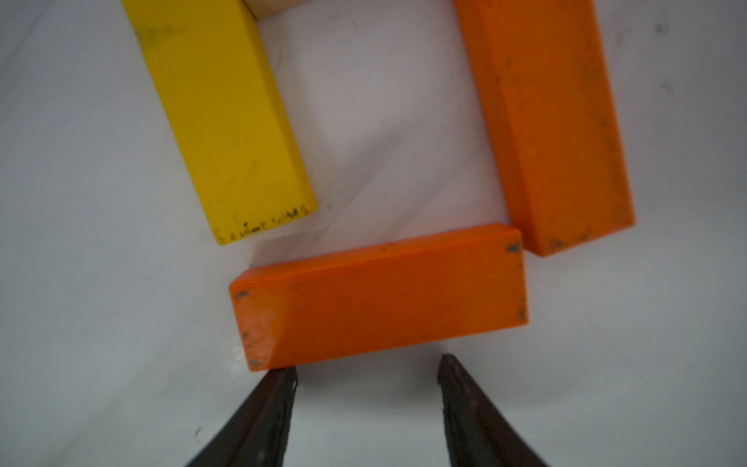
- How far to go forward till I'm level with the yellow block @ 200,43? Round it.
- That'd be 2cm.
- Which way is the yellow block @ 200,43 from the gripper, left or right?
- left
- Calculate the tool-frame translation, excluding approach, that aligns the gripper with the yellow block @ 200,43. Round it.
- Shift 5cm to the left and 10cm up.
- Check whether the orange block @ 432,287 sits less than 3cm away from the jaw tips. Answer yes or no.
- no
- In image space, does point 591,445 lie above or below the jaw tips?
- Point 591,445 appears below the jaw tips in the photo.
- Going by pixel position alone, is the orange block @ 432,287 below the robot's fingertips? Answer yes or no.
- No.
